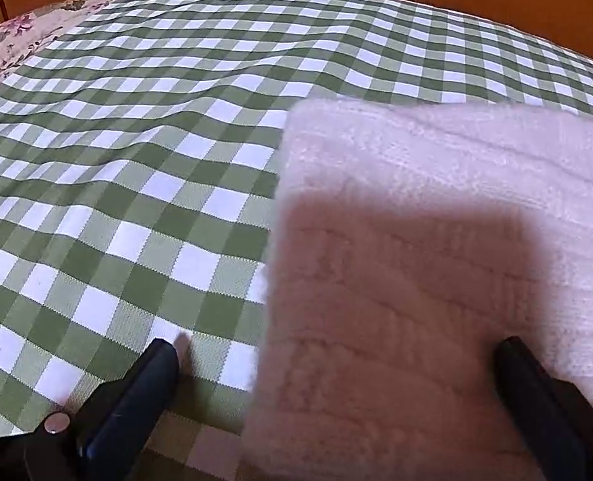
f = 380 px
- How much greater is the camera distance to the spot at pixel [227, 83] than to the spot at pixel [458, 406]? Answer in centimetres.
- 11.5 cm
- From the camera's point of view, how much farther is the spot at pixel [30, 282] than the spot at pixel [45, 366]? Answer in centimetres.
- 2.1 cm
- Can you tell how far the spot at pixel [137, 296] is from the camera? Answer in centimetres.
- 12.0 cm
